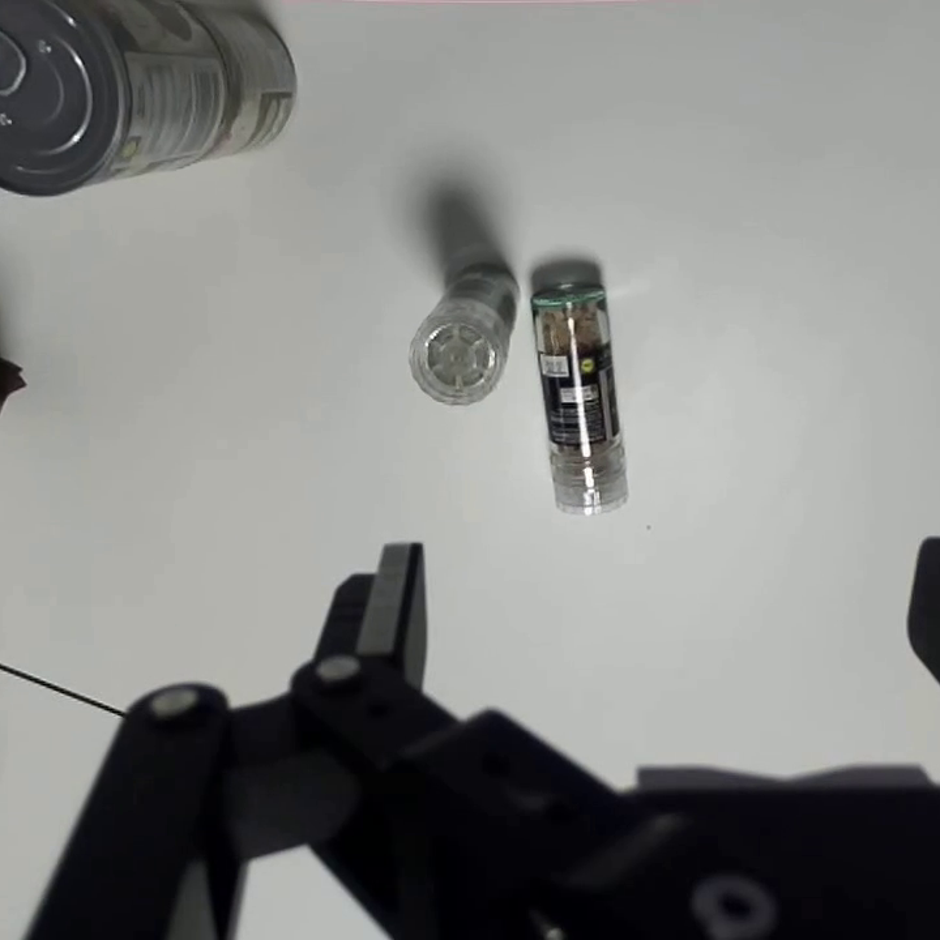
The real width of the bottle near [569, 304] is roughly 4 centimetres.
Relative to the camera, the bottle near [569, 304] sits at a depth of 50 centimetres.
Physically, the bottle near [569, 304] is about 14 centimetres in length.
